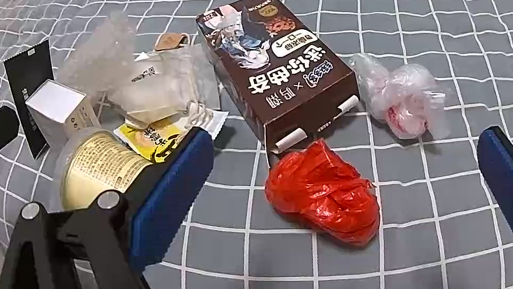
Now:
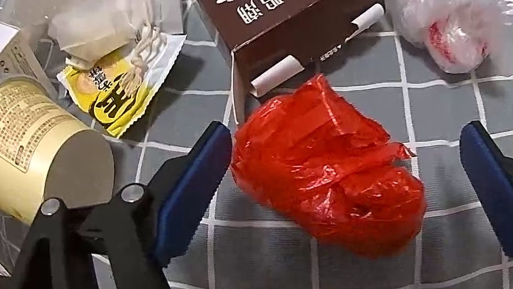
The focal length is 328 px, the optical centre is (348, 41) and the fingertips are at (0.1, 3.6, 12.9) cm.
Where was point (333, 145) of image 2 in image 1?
[327, 174]
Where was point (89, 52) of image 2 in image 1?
[148, 117]
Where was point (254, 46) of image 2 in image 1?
[278, 122]
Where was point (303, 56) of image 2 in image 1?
[307, 128]
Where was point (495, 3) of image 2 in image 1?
[425, 95]
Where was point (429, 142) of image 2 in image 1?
[388, 182]
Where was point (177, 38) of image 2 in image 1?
[220, 113]
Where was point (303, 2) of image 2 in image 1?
[307, 95]
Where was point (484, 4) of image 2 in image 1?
[421, 95]
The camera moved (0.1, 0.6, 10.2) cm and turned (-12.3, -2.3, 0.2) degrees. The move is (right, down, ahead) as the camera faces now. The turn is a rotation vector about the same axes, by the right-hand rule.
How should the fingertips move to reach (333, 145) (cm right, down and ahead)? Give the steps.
In image 1: (327, 174)
Lens distortion: too large to triangulate
Depth by eye ≈ 9.9 cm
Right of the camera ≈ -0.5 cm
Down from the camera ≈ 3.3 cm
From the fingertips = (right, down, depth) - fingertips = (-0.5, 3.3, 9.9) - (0.1, 3.6, 12.9) = (-0.6, -0.3, -3.0) cm
Between the fingers? maybe
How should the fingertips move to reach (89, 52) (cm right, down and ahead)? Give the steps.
In image 1: (148, 117)
Lens distortion: too large to triangulate
Depth by eye ≈ 16.9 cm
Right of the camera ≈ -17.3 cm
Down from the camera ≈ 0.7 cm
From the fingertips = (right, down, depth) - fingertips = (-17.3, 0.7, 16.9) - (0.1, 3.6, 12.9) = (-17.4, -2.9, 4.0) cm
Between the fingers? no
